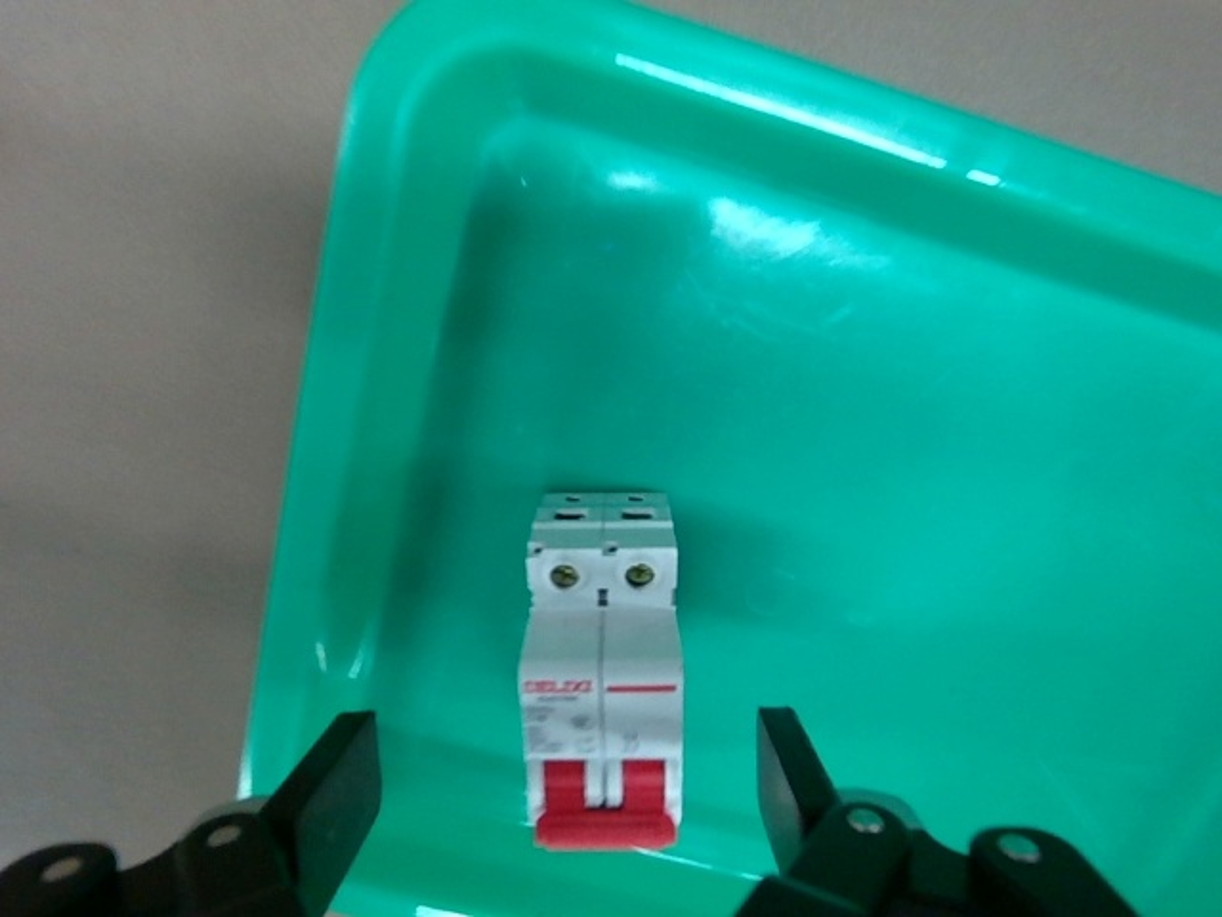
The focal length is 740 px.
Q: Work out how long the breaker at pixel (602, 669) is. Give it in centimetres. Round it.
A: It's about 9 cm long.
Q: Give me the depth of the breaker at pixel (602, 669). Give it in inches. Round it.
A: Looks like 6 in.
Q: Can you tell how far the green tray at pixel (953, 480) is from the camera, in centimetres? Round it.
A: I'd say 21 cm.
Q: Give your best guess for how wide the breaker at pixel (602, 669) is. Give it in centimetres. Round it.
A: Around 4 cm across.
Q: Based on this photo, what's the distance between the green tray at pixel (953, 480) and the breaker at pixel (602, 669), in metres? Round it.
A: Roughly 0.12 m.
